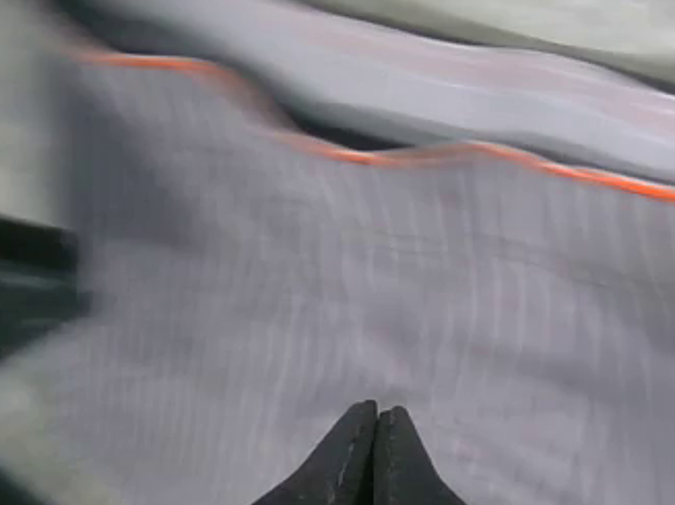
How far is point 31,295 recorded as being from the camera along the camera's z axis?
228 mm

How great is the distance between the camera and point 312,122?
20.8 cm

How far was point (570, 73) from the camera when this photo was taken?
0.16 meters

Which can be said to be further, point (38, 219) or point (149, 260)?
point (38, 219)

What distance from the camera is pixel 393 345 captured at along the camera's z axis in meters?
0.22

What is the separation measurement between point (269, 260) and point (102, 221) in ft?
0.26

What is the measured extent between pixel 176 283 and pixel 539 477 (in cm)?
13.4

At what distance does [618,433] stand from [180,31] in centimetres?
15.4

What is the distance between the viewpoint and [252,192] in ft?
0.76

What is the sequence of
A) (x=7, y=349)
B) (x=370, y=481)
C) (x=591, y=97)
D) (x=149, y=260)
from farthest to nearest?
(x=149, y=260) > (x=7, y=349) > (x=591, y=97) > (x=370, y=481)

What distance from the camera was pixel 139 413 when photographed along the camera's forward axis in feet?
1.05

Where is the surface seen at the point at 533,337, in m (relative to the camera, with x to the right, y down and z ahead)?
(0.046, 0.020, 0.187)

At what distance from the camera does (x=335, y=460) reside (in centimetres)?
11.0

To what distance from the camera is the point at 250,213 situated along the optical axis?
23.5cm

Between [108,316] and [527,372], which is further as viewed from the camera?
[108,316]

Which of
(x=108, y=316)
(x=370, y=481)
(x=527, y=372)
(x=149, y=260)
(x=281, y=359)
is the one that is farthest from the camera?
(x=108, y=316)

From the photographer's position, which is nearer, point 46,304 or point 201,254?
point 46,304

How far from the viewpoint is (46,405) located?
37.3 cm

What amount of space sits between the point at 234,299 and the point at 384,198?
0.07m

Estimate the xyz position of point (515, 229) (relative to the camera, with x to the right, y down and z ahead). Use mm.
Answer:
(40, -5, 180)

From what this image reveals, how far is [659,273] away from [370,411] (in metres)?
0.07

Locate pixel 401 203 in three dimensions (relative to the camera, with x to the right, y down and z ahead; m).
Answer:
(0.016, -0.012, 0.198)

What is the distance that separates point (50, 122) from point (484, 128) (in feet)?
0.55
